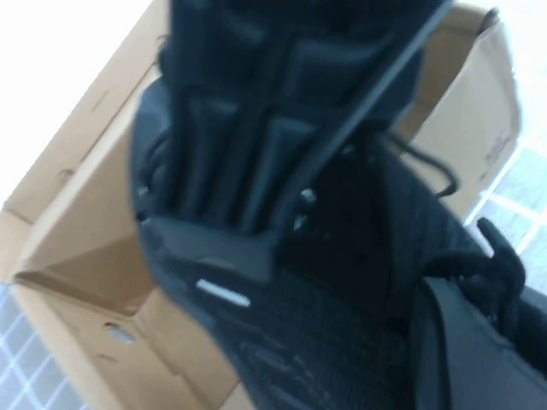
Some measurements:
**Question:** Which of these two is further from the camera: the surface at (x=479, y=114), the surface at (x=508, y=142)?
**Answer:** the surface at (x=508, y=142)

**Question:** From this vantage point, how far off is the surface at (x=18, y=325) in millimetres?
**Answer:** 589 mm

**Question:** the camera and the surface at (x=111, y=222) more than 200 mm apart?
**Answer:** yep

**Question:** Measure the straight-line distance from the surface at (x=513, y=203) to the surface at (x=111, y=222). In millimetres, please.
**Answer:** 308 mm

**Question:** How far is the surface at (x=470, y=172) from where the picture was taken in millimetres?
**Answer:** 347 mm

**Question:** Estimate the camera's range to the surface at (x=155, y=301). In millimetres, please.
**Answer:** 488 mm

